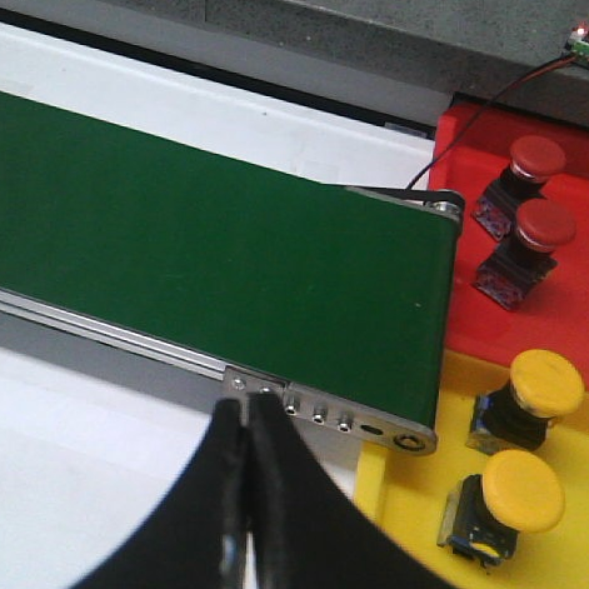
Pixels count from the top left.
1. Would the red tray at (587, 313) be cut away before the middle if you cropped the photo bit by bit from its right side?
Yes
2. To move the red button at (539, 156) farther from the frame's centre, would a left or right pan of the camera help?
Left
3. Trimming one side off the image so that the part of the red tray at (587, 313) is cut out, which side goes, the right or left?
Right
4. If you slide a card upward over the picture from the bottom, which of the red button at (539, 156) or the yellow cap at (523, 490) disappears later?
The red button
